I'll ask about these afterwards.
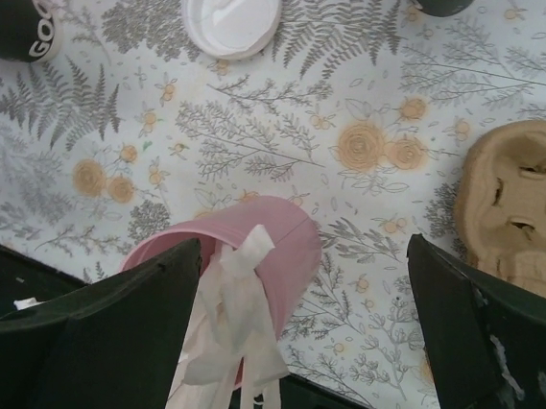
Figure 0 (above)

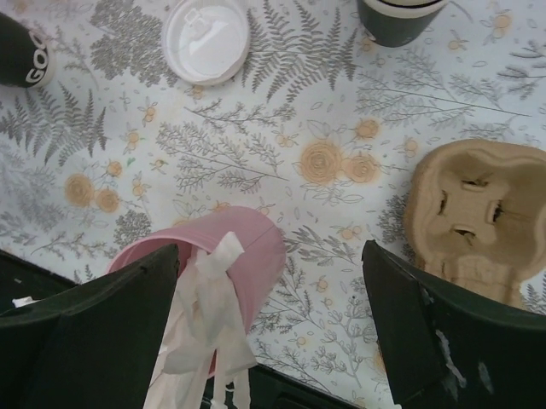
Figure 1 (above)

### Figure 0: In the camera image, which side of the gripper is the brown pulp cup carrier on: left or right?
right

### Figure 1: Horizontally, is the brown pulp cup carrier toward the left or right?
right

